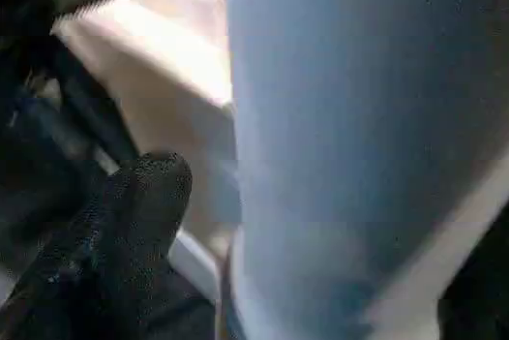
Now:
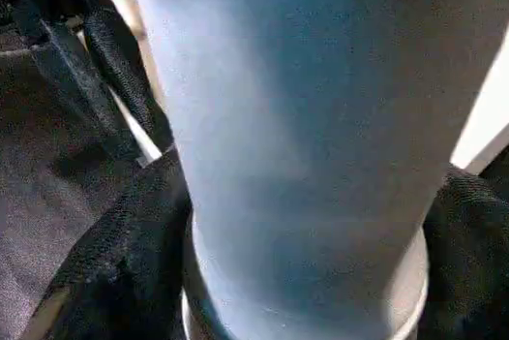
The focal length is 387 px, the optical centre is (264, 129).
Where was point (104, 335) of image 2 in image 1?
on the gripper
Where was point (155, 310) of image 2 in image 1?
on the gripper
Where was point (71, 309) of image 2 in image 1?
on the gripper
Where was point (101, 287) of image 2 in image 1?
on the gripper
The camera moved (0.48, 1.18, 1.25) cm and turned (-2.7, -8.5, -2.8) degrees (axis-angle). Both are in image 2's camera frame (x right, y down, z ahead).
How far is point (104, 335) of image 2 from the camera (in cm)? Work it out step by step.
Match in image 1: it moves with the camera, so can't triangulate
Estimated depth ≈ 6.1 cm
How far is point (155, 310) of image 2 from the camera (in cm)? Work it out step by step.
Match in image 1: it moves with the camera, so can't triangulate
Estimated depth ≈ 7.4 cm
